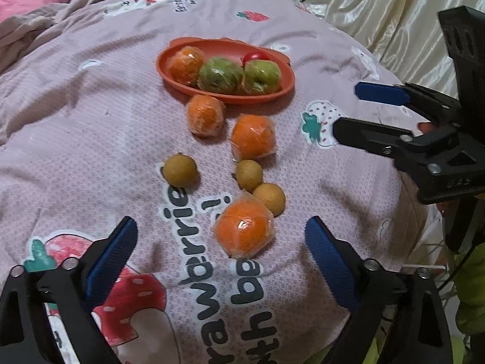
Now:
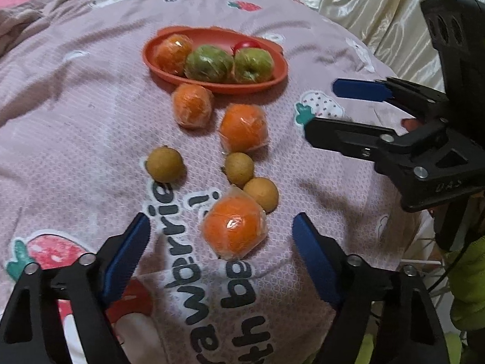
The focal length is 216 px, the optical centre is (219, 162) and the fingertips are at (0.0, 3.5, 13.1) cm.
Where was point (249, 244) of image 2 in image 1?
[258, 243]
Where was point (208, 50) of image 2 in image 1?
[219, 62]
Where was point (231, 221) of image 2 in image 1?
[242, 222]
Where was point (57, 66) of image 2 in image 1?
[73, 74]
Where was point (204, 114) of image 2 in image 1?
[216, 124]
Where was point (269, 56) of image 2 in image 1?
[277, 68]
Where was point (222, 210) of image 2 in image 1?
[233, 212]
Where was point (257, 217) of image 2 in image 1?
[266, 219]
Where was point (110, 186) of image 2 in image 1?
[129, 189]
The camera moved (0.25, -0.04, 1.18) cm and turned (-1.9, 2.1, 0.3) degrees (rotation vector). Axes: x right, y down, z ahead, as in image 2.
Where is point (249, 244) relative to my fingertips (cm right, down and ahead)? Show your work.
Match in image 1: (258, 243)
Lens distortion: too large to triangulate
Depth by eye ≈ 11.7 cm
Right of the camera ≈ 1.7 cm
Down from the camera ≈ 4.7 cm
From the fingertips = (right, down, depth) − fingertips = (1.7, 4.7, 11.7) − (0.0, 3.5, 13.1) = (1.7, 1.2, -1.4) cm
Would the fingertips close on that exact spot? yes
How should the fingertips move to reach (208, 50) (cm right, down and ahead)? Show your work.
Match in image 1: (219, 62)
Lens distortion: too large to triangulate
Depth by eye ≈ 17.7 cm
Right of the camera ≈ -1.0 cm
Down from the camera ≈ -10.1 cm
From the fingertips = (right, down, depth) − fingertips = (-1.0, -10.1, 17.7) − (0.0, 3.5, 13.1) = (-1.0, -13.6, 4.6) cm
Would the fingertips close on that exact spot? no
